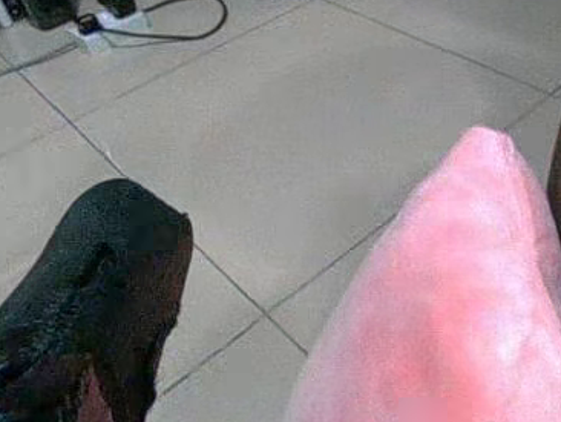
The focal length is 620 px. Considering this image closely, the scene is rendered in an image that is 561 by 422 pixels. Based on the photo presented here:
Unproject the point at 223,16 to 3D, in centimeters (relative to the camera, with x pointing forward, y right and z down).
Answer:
(122.2, -11.1, -38.3)

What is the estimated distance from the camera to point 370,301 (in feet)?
1.15

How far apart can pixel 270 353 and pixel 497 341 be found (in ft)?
1.45

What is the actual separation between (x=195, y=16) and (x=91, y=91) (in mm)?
274

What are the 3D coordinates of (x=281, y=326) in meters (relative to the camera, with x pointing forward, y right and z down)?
(0.708, 0.003, 0.127)

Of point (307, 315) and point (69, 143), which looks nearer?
point (307, 315)

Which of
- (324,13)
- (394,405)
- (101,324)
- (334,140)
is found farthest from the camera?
(324,13)

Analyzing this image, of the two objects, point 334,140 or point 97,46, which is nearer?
point 334,140

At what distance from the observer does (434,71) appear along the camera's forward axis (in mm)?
969

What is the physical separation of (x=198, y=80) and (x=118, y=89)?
140mm

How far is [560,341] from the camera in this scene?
0.26 m

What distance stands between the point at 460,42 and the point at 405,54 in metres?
0.10

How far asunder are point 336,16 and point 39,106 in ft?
1.80

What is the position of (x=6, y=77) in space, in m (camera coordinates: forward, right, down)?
(1.193, -0.499, -0.247)

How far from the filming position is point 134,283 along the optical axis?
0.08 metres

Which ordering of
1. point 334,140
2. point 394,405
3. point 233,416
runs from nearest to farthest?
1. point 394,405
2. point 233,416
3. point 334,140

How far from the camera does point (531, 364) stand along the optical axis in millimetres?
253

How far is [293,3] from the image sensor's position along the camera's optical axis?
120.6cm

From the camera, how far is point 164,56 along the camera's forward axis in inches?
45.24

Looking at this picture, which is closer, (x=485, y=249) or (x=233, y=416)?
(x=485, y=249)

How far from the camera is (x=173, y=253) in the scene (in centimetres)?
9.4

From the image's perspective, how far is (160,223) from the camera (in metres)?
0.09

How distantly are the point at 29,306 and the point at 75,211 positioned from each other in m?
0.02
